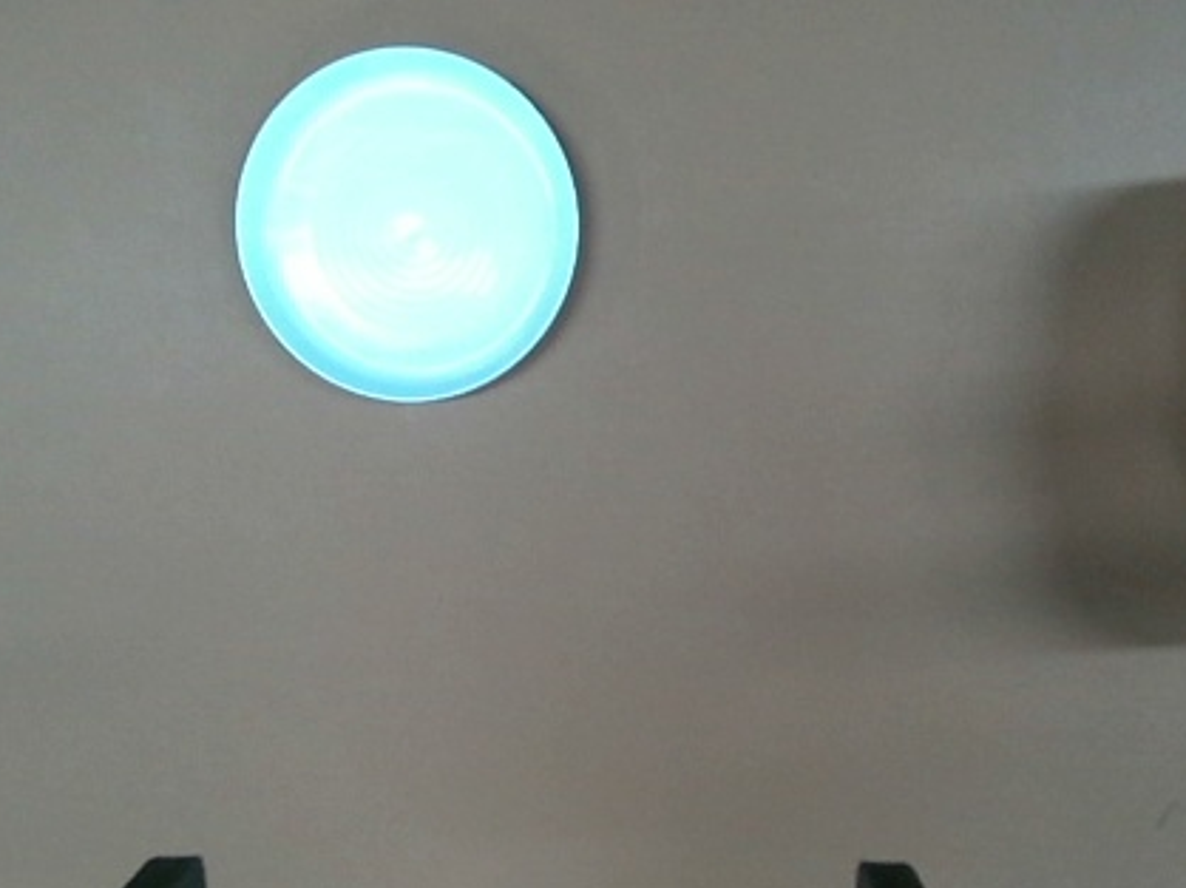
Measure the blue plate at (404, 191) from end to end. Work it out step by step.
Actual size ≈ 18.5 cm
Edges: (407, 49), (407, 401)
Size in pixels = 401 - 49 = 352 px
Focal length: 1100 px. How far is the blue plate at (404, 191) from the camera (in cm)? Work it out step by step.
Depth = focal length * actual size / size in pixels = 1100 * 18.5 / 352 = 57.8 cm
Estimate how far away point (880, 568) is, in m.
0.62
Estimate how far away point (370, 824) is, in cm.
66.2
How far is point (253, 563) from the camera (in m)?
0.64
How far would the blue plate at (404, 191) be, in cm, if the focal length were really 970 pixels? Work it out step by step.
Depth = focal length * actual size / size in pixels = 970 * 18.5 / 352 = 51.0 cm
